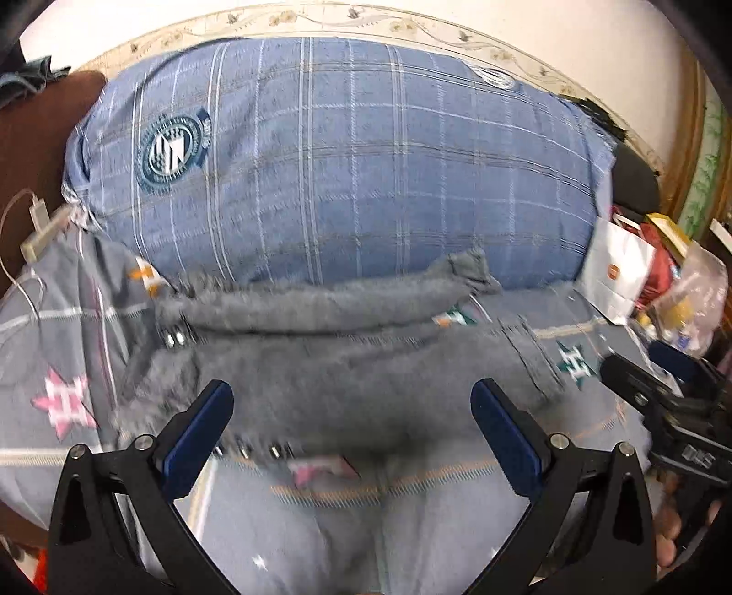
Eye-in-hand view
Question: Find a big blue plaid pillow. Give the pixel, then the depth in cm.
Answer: (348, 164), 39.8 centimetres

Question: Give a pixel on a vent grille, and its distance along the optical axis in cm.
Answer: no vent grille visible

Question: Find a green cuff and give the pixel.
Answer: not in frame

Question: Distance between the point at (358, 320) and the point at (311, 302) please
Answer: 6.9 centimetres

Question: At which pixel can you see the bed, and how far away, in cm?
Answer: (320, 526), 20.3 centimetres

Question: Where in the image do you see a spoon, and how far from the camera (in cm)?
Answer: no spoon visible

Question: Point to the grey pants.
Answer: (348, 380)

